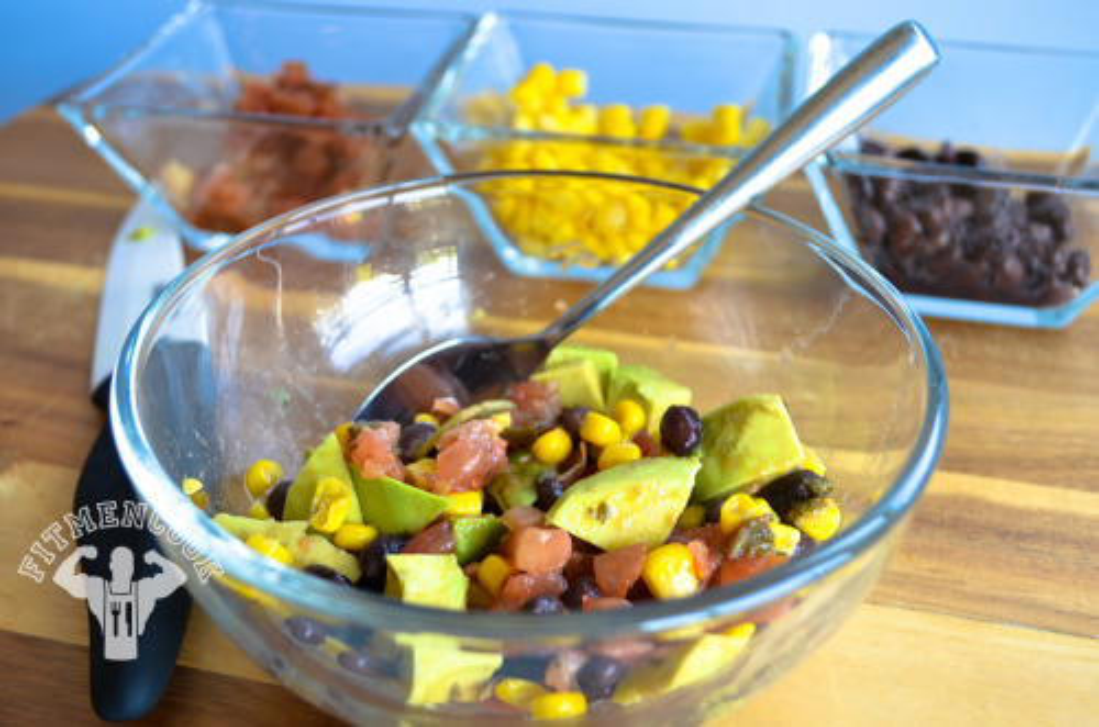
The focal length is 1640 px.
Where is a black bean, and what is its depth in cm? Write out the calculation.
Pixel: (794, 490)
Edge pixels: (757, 495), (829, 482)
Apparent span = sqrt((829 - 757)^2 + (495 - 482)^2) = 73 px
Physical span: about 1.6 cm
Distance from the camera = focal length * physical span / apparent span = 1640 * 1.6 / 73 = 35.9 cm
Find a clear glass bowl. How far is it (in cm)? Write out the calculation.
Pixel: (605, 115)
Edge pixels: (416, 137), (790, 93)
Apparent span = sqrt((790 - 416)^2 + (137 - 93)^2) = 377 px
Physical span: about 12.5 cm
Distance from the camera = focal length * physical span / apparent span = 1640 * 12.5 / 377 = 54.4 cm
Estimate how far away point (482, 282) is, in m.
0.430
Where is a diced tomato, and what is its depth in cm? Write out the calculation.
Pixel: (746, 567)
Edge pixels: (717, 576), (787, 558)
Apparent span = sqrt((787 - 717)^2 + (576 - 558)^2) = 72 px
Physical span: about 1.4 cm
Distance from the camera = focal length * physical span / apparent span = 1640 * 1.4 / 72 = 31.9 cm
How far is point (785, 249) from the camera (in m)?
0.391
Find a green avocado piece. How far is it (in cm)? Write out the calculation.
Pixel: (627, 501)
Edge pixels: (546, 521), (693, 482)
Apparent span = sqrt((693 - 546)^2 + (521 - 482)^2) = 152 px
Physical span: about 3.1 cm
Distance from the camera = focal length * physical span / apparent span = 1640 * 3.1 / 152 = 33.4 cm
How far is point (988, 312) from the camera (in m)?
0.460
